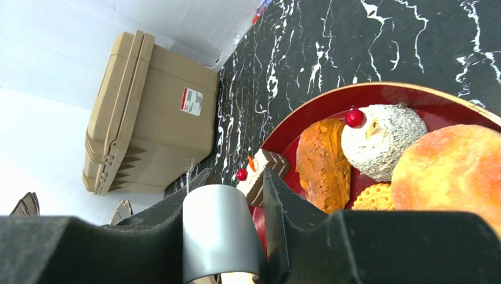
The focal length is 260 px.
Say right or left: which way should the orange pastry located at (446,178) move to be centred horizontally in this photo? Left
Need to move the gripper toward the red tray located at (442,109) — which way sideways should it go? Right
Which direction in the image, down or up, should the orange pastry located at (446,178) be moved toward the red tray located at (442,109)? Up
